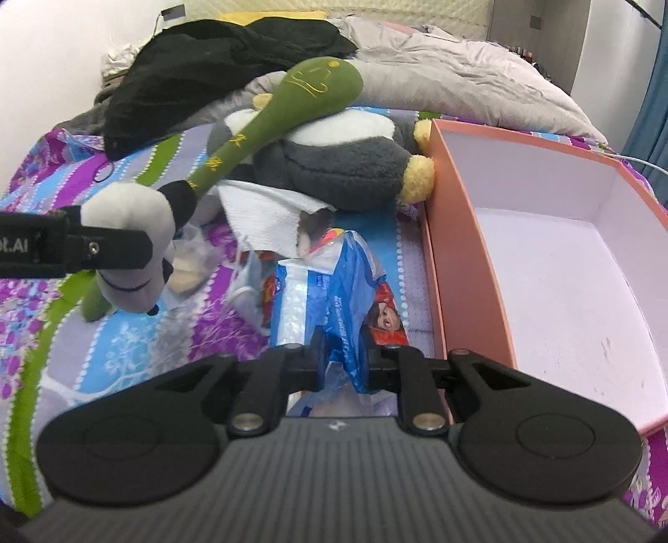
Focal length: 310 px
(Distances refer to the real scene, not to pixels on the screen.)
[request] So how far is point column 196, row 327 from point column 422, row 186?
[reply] 25.3cm
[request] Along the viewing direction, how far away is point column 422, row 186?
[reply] 28.8cm
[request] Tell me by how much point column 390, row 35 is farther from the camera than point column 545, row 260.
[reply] 52.6cm
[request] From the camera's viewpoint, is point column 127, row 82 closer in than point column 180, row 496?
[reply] no
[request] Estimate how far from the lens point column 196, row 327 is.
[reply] 26.4cm
